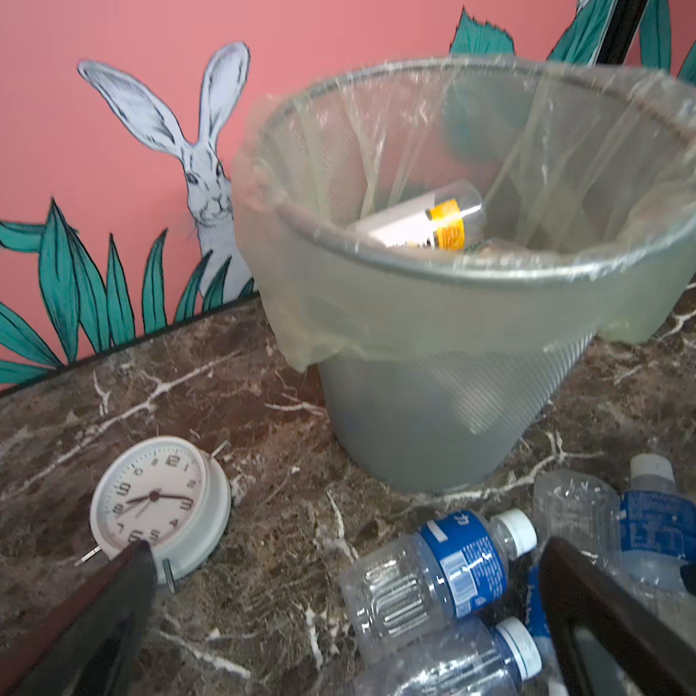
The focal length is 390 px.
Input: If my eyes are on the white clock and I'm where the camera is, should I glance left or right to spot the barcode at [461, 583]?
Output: right
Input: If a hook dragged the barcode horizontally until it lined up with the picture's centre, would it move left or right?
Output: left
